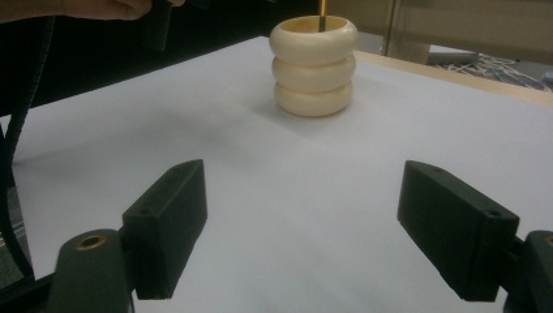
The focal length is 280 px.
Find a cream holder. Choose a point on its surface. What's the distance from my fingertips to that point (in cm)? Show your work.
Where the fingertips would meet: at (298, 173), depth ≈ 11.2 cm
Cream holder: at (313, 61), depth ≈ 30.3 cm
Ahead = object depth - fingertip depth = 30.3 - 11.2 = 19.1 cm
Right of the fingertips ≈ 3.1 cm
Down from the fingertips ≈ -10.8 cm
Distance = √(ahead² + right² + down²) = √(19.1² + 3.1² + (-10.8)²) = 22.2 cm
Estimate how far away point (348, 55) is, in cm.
31.0
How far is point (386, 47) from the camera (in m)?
1.467
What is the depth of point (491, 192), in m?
0.235
